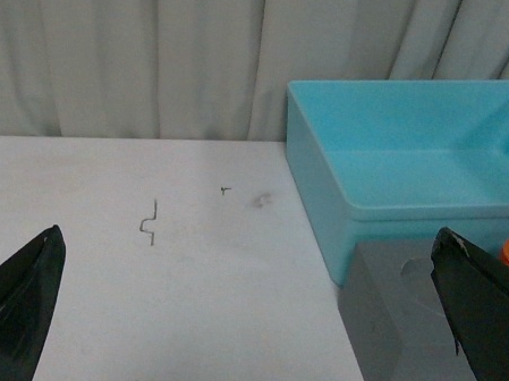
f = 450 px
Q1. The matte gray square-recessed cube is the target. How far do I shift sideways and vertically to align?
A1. About 0.12 m to the right and 0.17 m down.

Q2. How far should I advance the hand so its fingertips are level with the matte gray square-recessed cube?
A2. 0.11 m in the pointing direction.

